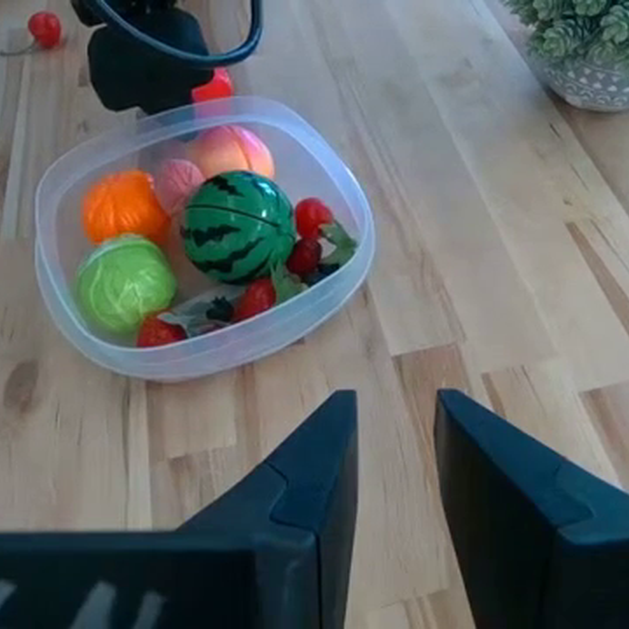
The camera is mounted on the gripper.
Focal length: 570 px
Is the pale green ball neither right of the centre nor in the exact middle of the photo?
A) yes
B) no
A
Turn this picture upside down. Is the watermelon then on the right or left of the pale green ball?
A) left
B) right
A
